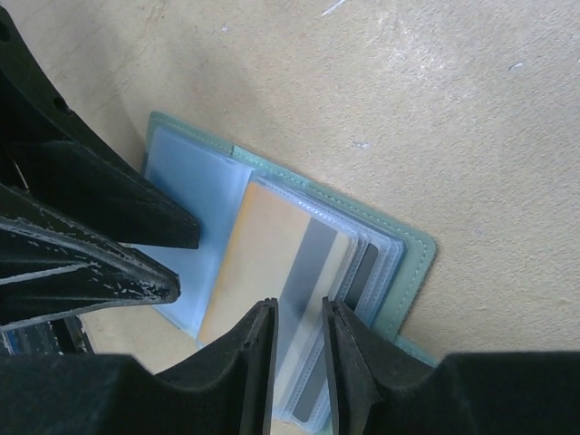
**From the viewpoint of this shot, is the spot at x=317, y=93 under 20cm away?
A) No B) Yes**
B)

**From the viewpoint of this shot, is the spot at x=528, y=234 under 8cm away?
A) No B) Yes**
A)

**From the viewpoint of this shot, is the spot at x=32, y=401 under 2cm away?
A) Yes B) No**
B)

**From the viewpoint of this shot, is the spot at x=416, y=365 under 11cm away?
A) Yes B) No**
A)

